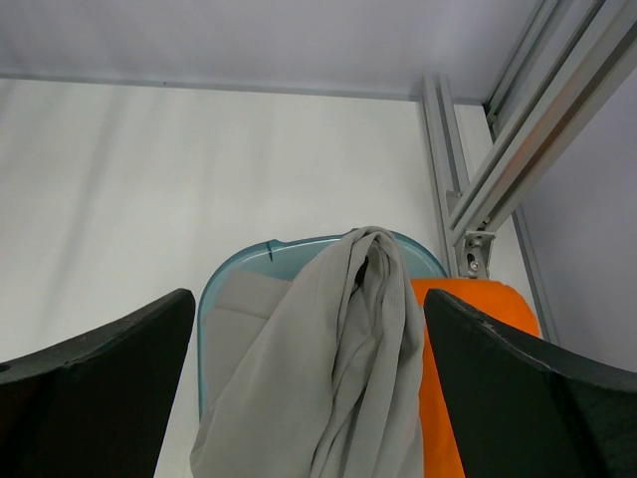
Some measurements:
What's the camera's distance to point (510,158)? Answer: 34.3 cm
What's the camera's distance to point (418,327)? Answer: 24.6 cm
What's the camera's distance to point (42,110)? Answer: 59.9 cm
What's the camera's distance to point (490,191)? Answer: 38.2 cm
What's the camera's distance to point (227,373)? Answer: 29.5 cm
